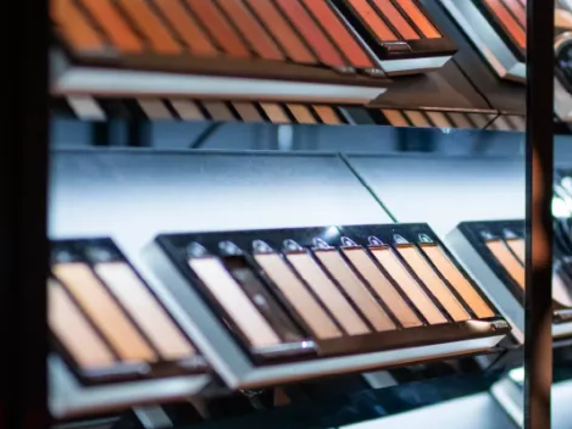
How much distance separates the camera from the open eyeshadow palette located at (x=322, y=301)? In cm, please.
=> 119.3 centimetres
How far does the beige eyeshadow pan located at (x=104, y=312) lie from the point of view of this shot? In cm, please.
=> 105.7 centimetres
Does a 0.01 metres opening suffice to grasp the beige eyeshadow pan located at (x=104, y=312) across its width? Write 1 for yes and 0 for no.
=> 0
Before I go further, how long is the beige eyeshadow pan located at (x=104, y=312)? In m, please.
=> 0.084 metres
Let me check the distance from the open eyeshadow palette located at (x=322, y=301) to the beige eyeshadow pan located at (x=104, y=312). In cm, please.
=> 19.7 centimetres
